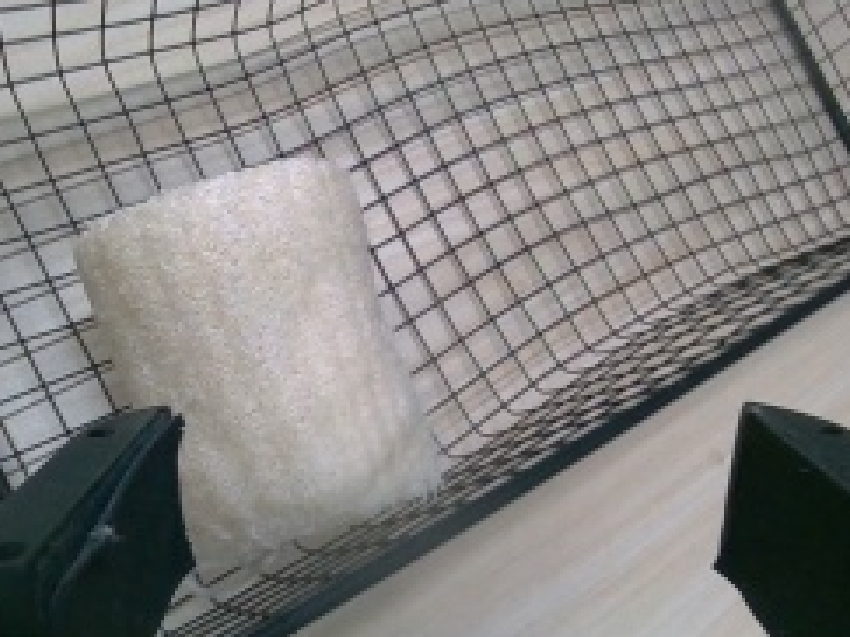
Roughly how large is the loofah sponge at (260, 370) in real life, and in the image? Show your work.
Physical size ~ 7.6 cm
Edges: (199, 182), (316, 541)
Size in the image = sqrt((316 - 199)**2 + (541 - 182)**2) = 378 px
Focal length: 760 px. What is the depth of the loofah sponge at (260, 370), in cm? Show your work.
Depth = focal length * physical size / size in the image = 760 * 7.6 / 378 = 15.3 cm
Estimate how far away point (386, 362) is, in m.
0.162
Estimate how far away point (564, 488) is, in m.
0.242
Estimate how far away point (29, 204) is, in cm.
19.9
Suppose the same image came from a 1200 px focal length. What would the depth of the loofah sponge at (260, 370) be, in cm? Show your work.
Depth = focal length * physical size / size in the image = 1200 * 7.6 / 378 = 24.1 cm
